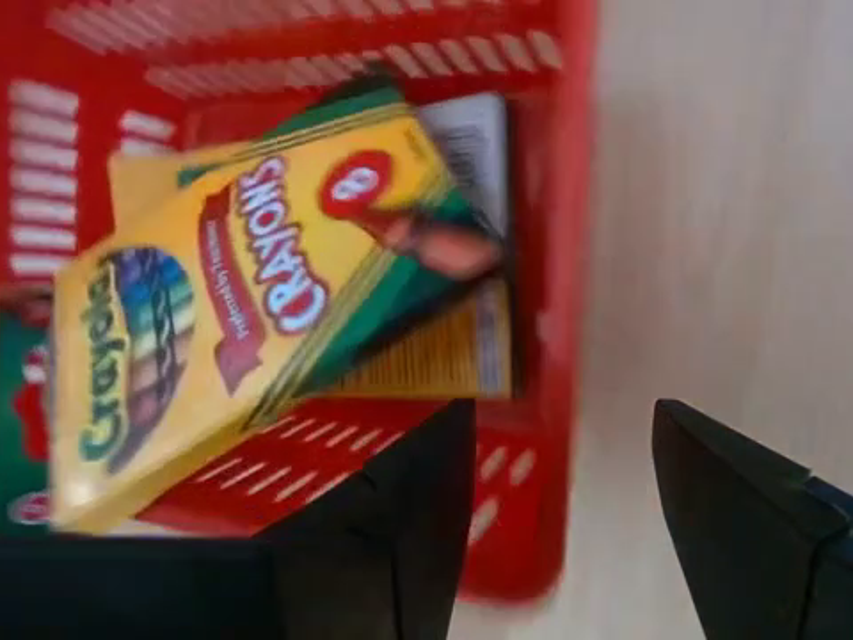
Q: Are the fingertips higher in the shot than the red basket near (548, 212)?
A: Nope.
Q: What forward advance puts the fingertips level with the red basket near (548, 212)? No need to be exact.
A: Around 5 cm forward.
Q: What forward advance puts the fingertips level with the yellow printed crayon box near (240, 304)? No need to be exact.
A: Around 2 cm forward.
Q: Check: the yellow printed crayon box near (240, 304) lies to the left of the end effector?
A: yep
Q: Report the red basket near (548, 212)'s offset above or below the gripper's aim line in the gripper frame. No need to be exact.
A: It's 3 cm up in the gripper's frame.
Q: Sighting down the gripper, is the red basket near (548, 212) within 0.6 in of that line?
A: nope
